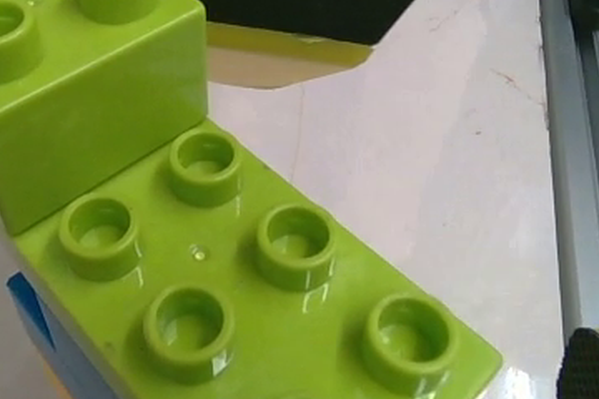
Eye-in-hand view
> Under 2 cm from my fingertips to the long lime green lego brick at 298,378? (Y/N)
N
